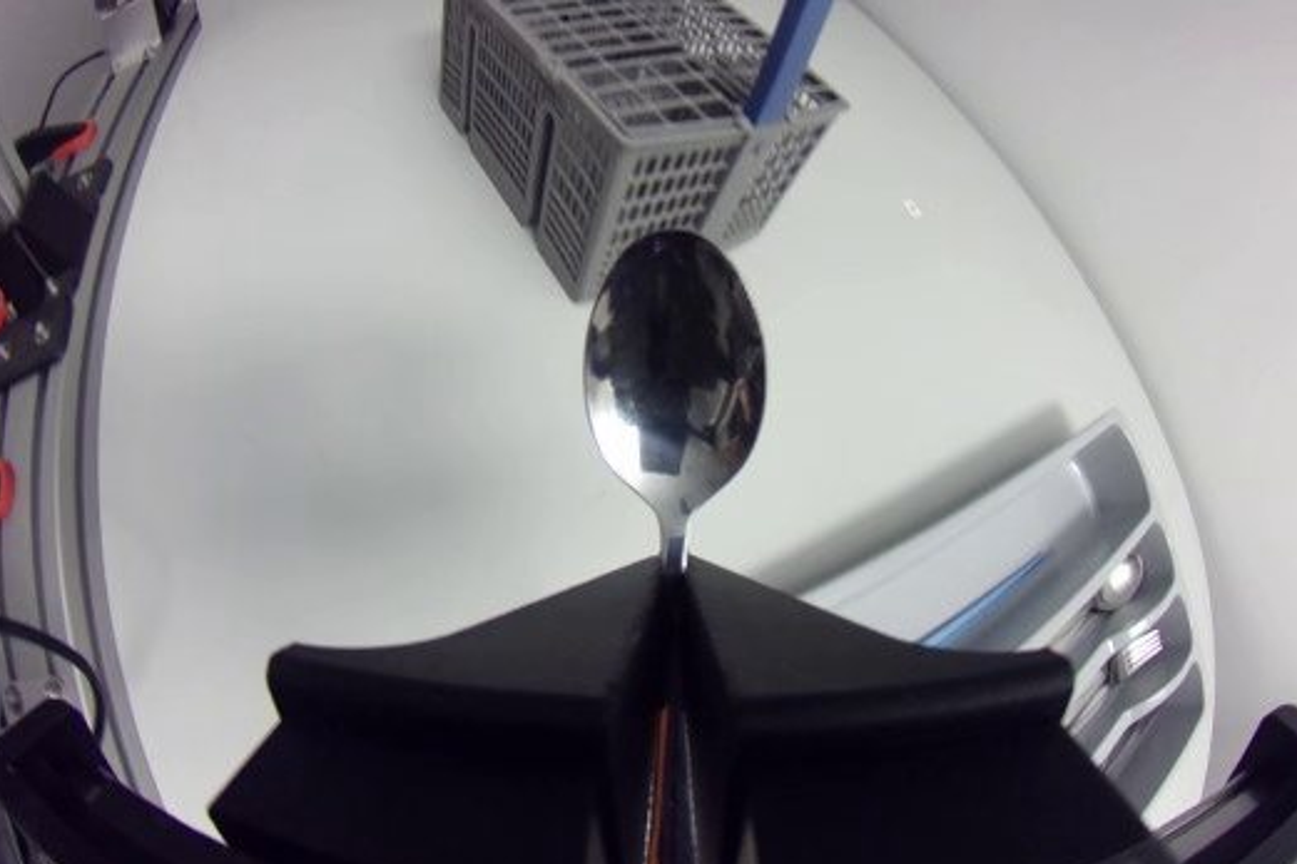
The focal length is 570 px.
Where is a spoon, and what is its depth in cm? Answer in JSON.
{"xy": [670, 337], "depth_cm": 10.6}
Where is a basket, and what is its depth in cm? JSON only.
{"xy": [648, 150], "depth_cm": 20.7}
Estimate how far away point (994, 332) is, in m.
0.41
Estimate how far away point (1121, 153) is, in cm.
43.8
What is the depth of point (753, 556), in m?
0.27
